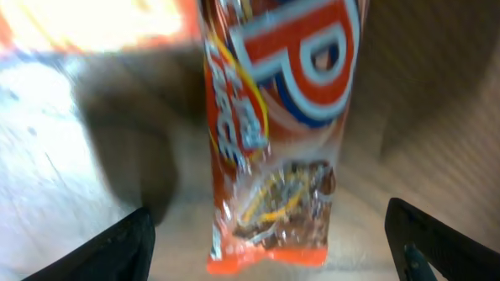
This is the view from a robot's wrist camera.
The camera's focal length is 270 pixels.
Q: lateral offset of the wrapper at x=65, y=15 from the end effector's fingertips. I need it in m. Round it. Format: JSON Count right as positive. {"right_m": -0.05}
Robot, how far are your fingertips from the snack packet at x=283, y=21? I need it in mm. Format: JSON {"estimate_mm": 69}
